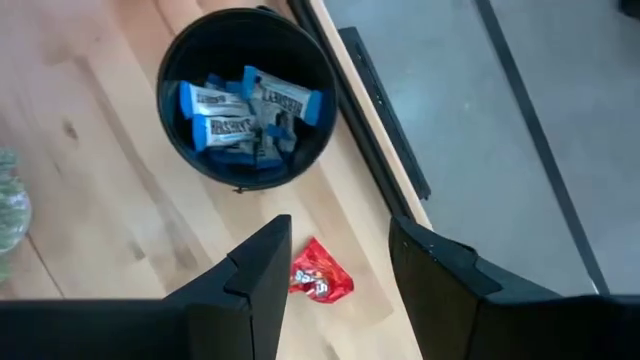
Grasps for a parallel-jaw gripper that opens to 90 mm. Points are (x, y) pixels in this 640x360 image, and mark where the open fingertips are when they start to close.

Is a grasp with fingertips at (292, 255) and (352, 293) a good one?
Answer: Yes

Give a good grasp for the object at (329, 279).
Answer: [[292, 255], [352, 294]]

